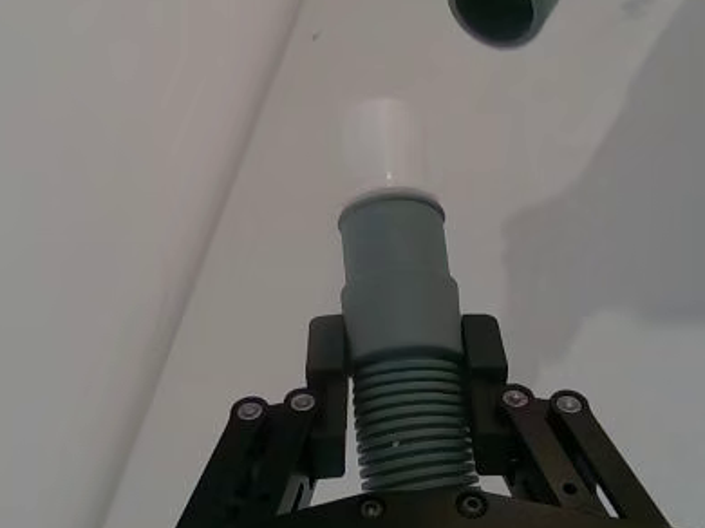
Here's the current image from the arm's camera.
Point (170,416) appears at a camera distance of 37 cm.
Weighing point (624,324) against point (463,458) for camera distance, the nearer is point (463,458).
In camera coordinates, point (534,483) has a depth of 13 cm.
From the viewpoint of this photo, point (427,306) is 15 cm away.
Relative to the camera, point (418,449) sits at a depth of 14 cm.
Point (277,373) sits 35 cm from the camera.
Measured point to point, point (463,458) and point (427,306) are 3 cm apart.
